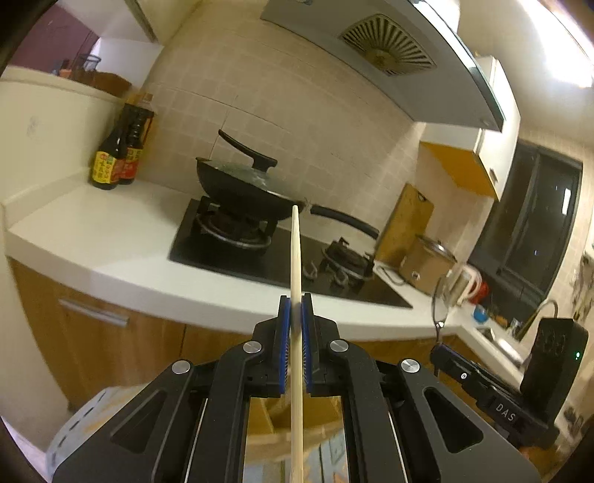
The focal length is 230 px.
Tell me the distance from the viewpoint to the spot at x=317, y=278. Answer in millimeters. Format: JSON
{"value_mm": 571}

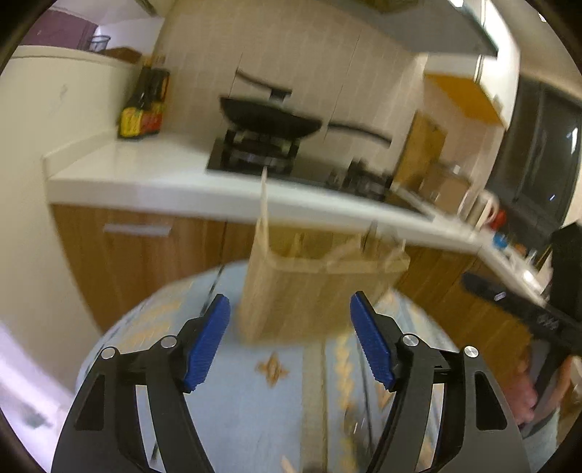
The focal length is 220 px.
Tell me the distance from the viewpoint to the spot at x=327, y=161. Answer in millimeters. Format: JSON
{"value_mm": 916}

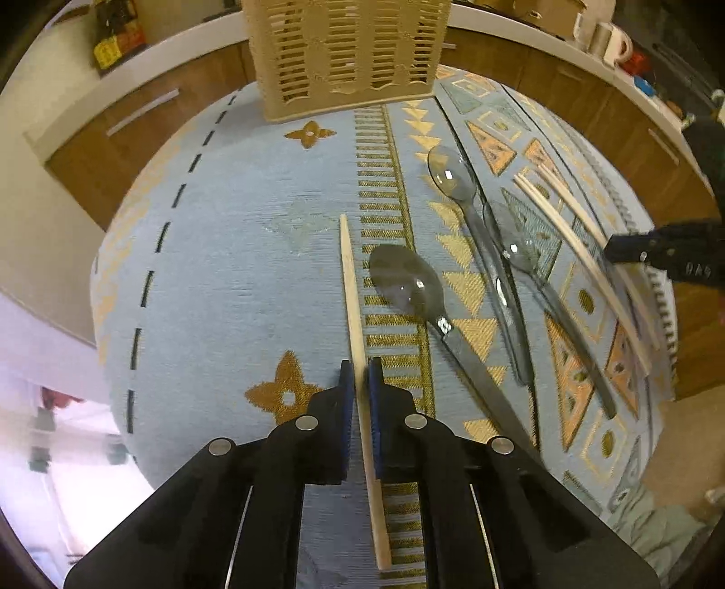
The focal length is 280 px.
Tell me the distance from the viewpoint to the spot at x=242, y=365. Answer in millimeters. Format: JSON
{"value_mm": 131}

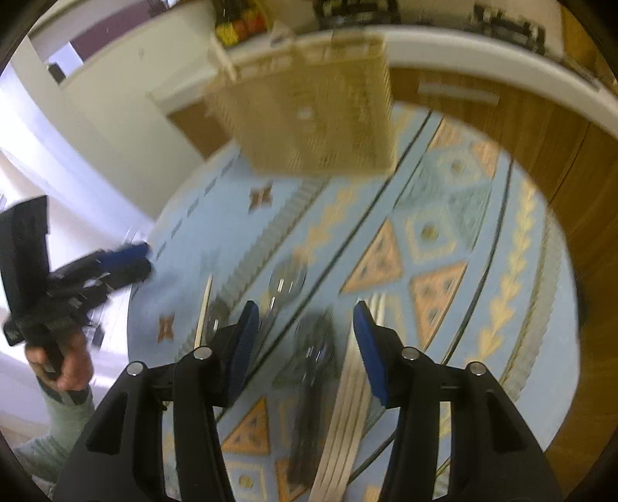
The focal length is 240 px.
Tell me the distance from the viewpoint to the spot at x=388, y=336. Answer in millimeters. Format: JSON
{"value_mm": 91}

